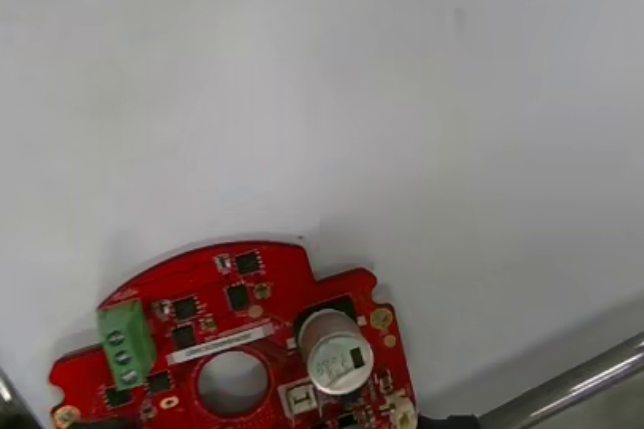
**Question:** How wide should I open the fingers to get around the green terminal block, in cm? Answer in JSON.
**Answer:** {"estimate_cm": 1.1}

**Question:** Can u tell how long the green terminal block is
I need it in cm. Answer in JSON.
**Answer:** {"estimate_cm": 1.9}

